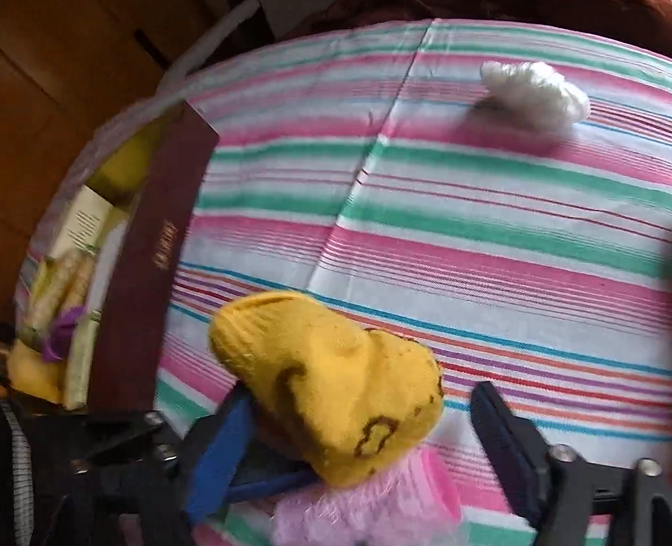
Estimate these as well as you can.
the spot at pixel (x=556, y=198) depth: 142 mm
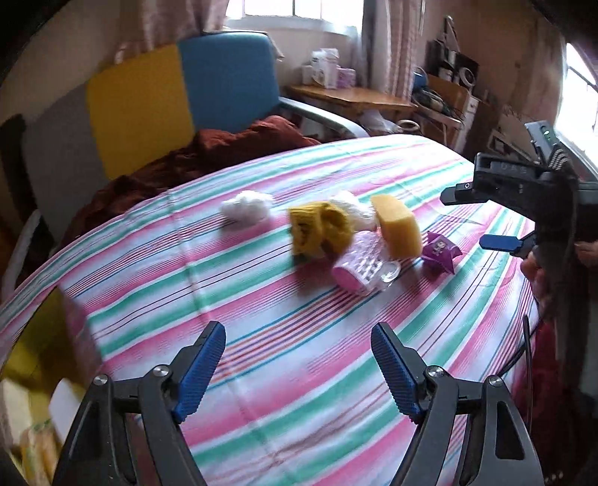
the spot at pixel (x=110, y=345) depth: 175 mm
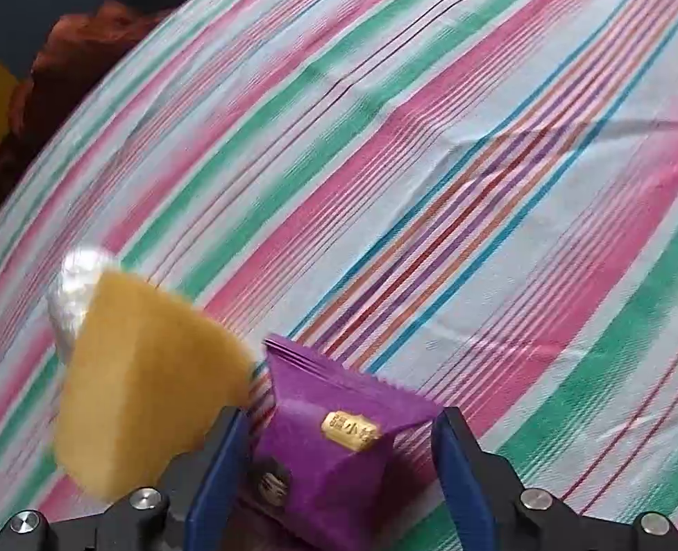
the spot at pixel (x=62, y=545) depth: 59 mm
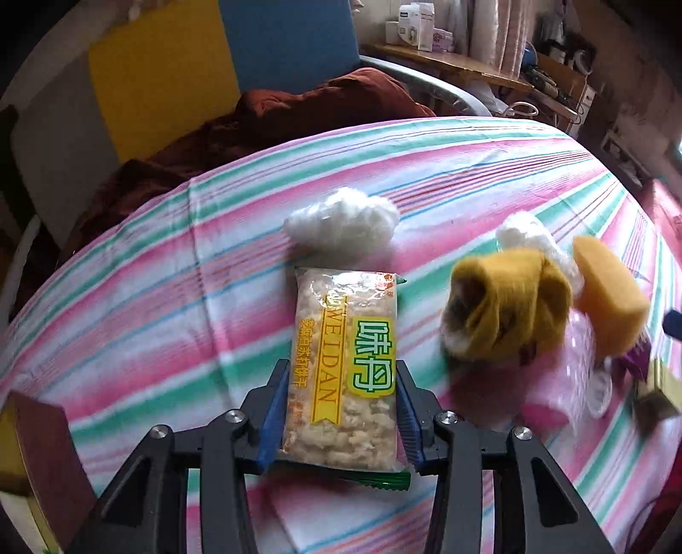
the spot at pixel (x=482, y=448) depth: 65 mm
